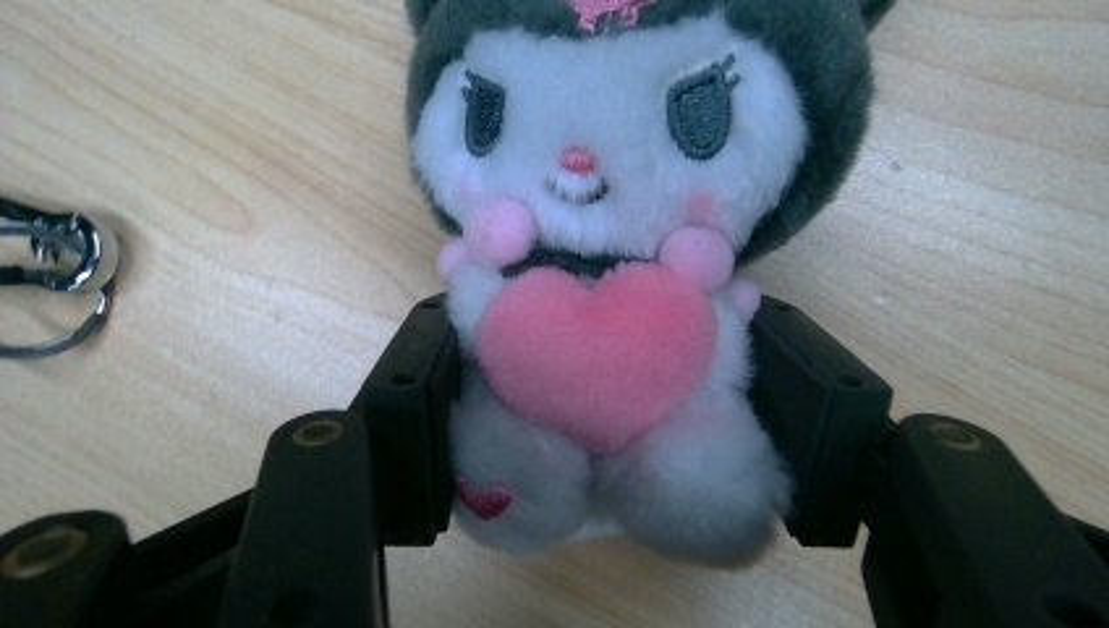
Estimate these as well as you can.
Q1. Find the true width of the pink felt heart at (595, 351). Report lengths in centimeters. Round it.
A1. 3

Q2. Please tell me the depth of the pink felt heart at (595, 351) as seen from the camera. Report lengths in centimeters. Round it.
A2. 7

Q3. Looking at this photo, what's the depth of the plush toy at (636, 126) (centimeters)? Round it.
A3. 7

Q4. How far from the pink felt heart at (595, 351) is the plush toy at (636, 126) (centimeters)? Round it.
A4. 3

